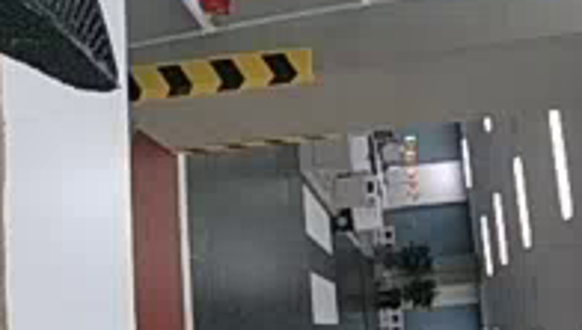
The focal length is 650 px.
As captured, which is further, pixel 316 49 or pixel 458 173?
pixel 458 173

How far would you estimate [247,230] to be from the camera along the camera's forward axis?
461.5 cm

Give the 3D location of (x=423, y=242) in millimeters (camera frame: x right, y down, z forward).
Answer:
(2188, 1271, 10393)

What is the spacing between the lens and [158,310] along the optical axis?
2.919 meters

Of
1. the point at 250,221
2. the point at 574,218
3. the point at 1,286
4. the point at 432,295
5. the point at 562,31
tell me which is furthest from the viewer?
the point at 432,295

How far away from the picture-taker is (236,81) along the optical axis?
2389mm

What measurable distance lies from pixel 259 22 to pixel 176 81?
1.260ft

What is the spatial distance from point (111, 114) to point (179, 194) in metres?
2.730

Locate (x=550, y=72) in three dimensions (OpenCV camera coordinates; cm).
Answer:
(100.4, -35.6, 243.5)

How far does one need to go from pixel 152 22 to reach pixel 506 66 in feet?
4.227

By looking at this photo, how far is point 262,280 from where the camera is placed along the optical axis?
4811 mm

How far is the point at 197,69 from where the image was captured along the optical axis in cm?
239.7

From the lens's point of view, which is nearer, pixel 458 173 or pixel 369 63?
pixel 369 63

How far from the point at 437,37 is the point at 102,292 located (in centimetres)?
186.3

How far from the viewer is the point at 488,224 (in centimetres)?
950.7

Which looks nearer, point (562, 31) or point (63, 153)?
point (63, 153)

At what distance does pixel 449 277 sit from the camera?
10160mm

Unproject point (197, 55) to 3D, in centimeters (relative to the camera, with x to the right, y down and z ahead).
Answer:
(-32.0, -38.1, 239.5)

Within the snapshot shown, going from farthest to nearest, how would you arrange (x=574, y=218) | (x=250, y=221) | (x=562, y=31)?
(x=574, y=218) → (x=250, y=221) → (x=562, y=31)

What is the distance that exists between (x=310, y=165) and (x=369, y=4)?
526.7 centimetres

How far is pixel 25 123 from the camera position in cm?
52.2

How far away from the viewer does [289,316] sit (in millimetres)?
5581

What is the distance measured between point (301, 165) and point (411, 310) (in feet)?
13.921
